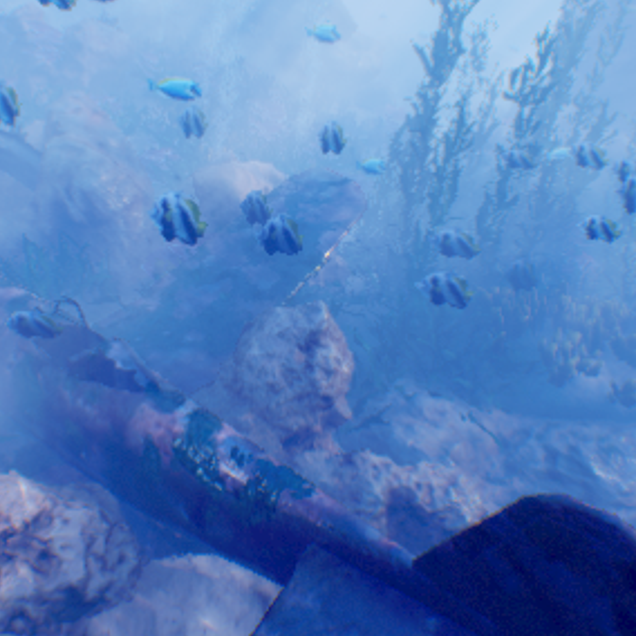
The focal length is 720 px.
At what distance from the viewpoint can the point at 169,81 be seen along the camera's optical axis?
9473mm

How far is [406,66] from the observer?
4280 cm

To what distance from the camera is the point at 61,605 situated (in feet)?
21.7

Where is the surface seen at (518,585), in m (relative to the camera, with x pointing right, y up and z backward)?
(1.27, -1.70, -5.04)

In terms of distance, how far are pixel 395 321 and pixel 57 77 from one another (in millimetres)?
14377

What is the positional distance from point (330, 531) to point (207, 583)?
71.1 inches

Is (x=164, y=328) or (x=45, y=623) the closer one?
(x=45, y=623)

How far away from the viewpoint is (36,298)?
9.42m

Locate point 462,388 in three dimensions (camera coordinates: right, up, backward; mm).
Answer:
(2339, -1090, -12427)

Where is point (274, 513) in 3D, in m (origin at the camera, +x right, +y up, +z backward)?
(-0.41, -1.62, -6.30)

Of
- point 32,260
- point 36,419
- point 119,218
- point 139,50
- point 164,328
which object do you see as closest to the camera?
point 36,419

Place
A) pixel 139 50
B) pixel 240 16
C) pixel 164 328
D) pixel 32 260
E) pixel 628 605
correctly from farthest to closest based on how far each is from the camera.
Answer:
pixel 240 16
pixel 139 50
pixel 32 260
pixel 164 328
pixel 628 605

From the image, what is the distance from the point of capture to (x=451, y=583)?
543cm

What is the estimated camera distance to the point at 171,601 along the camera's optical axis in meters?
6.93

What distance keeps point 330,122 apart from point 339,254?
6.81 meters

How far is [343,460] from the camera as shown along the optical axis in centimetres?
855

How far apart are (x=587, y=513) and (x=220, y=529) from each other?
3440mm

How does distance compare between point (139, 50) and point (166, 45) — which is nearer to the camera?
point (139, 50)

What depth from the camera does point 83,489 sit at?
303 inches

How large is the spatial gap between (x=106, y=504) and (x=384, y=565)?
11.3 feet

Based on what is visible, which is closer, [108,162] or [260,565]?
[260,565]

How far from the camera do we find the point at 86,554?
22.4 ft

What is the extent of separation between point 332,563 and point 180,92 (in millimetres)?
6557
